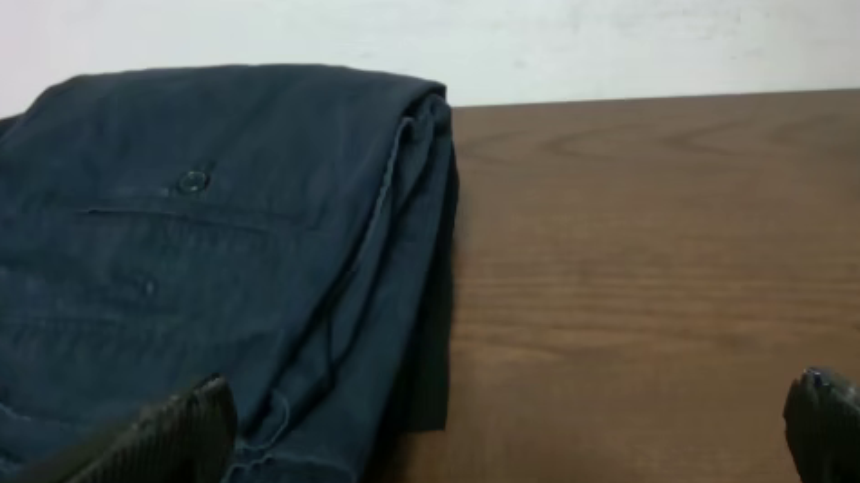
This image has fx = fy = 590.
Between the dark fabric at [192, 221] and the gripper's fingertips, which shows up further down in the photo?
the gripper's fingertips
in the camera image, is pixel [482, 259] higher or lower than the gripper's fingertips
higher
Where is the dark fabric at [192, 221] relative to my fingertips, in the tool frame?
left 0.147 meters / down 0.058 meters / forward 0.163 meters
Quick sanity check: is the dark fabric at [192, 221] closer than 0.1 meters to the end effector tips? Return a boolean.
false
